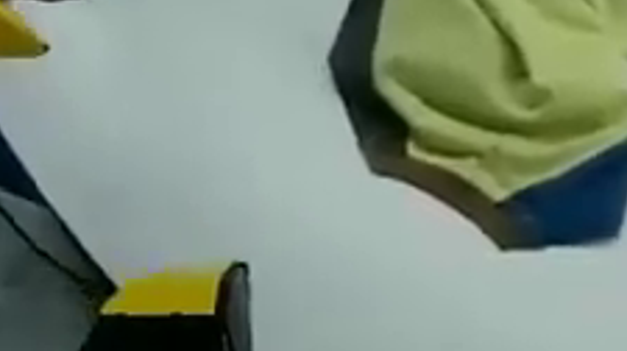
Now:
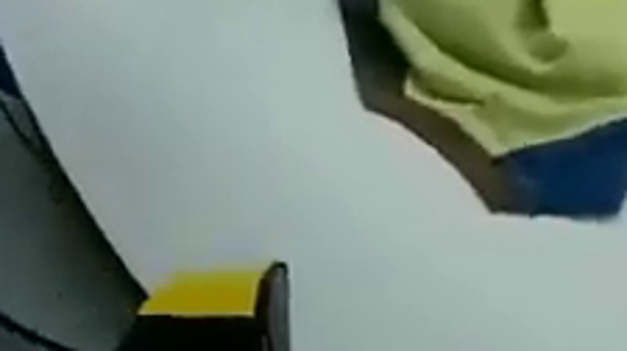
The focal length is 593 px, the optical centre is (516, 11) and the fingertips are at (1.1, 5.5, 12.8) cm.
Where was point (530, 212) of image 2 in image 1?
[537, 246]
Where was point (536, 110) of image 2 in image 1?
[530, 153]
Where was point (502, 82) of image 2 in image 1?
[496, 132]
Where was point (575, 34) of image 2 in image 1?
[555, 79]
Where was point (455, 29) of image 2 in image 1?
[447, 90]
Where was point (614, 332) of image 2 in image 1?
out of view
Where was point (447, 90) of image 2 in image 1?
[446, 146]
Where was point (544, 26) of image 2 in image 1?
[526, 76]
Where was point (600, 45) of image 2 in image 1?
[579, 86]
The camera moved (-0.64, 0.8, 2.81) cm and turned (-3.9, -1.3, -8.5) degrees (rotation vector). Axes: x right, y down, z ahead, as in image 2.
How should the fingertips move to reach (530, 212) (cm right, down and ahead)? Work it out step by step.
Match in image 1: (537, 246)
Lens distortion: too large to triangulate
Estimated depth ≈ 29.9 cm
Right of the camera ≈ 0.7 cm
Down from the camera ≈ 10.6 cm
From the fingertips = (right, down, depth) - fingertips = (0.7, 10.6, 29.9) - (1.1, 5.5, 12.8) = (-0.4, 5.1, 17.1) cm
Would the fingertips close on that exact spot? no
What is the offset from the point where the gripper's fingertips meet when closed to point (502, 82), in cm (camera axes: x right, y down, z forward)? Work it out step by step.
Match in image 1: (496, 132)
Lens distortion: small
With the camera's turn undone = (496, 132) rotated by (3.9, 1.3, 8.5) degrees = (495, 87)
Parallax in x = 495 - 502 = -7 px, too small to triangulate
Estimated depth ≈ 35.5 cm
Right of the camera = (x - centre x) · depth / focal length = (502 - 516) · 35.5 / 593 = -0.8 cm
Down from the camera = (y - centre y) · depth / focal length = (82 - 11) · 35.5 / 593 = 4.3 cm
From the fingertips = (right, down, depth) - fingertips = (-0.8, 4.3, 35.5) - (1.1, 5.5, 12.8) = (-1.9, -1.2, 22.7) cm
Would the fingertips close on that exact spot? no
